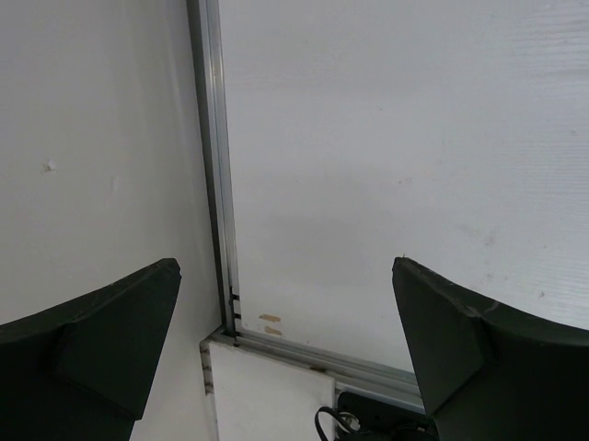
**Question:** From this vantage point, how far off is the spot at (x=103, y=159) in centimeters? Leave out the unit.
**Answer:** 36.7

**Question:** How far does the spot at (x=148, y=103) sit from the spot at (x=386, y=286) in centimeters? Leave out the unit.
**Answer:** 33.9

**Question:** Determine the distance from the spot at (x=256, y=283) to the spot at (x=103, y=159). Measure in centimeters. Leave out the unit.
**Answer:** 22.5

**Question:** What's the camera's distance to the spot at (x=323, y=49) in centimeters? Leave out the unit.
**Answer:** 34.8

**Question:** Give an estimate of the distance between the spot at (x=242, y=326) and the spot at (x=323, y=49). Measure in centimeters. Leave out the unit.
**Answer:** 36.6

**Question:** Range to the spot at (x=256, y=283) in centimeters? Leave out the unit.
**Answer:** 46.2

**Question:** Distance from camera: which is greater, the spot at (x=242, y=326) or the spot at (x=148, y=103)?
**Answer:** spot at (x=242, y=326)

